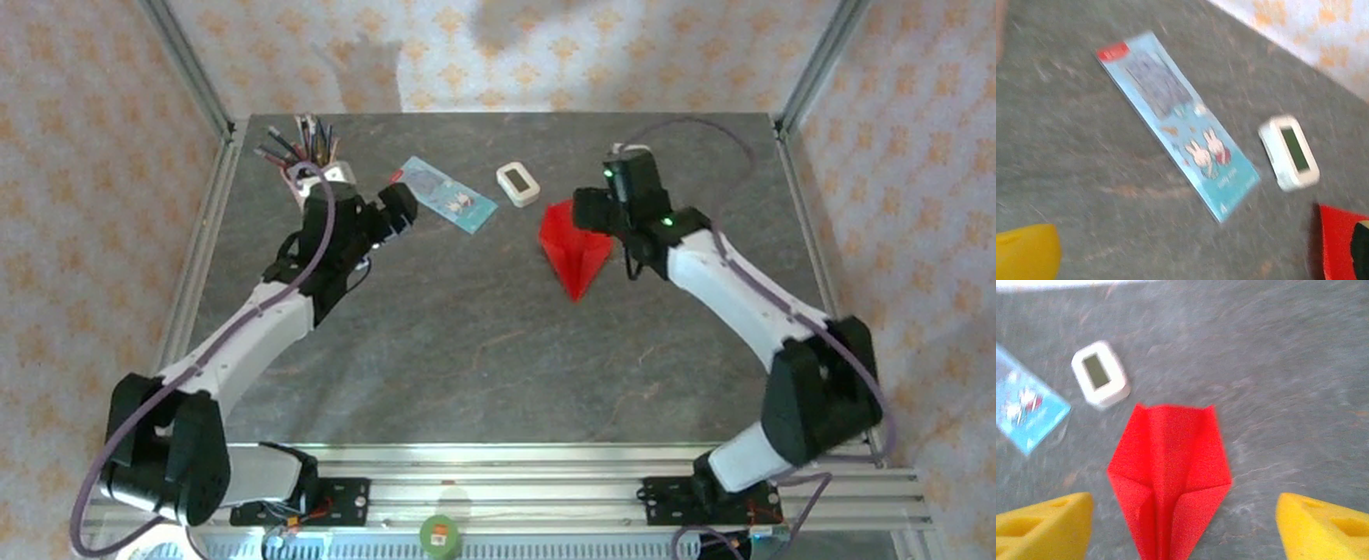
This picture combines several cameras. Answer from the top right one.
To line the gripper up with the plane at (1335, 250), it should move 0.154 m right and 0.224 m down.
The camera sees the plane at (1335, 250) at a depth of 0.368 m.
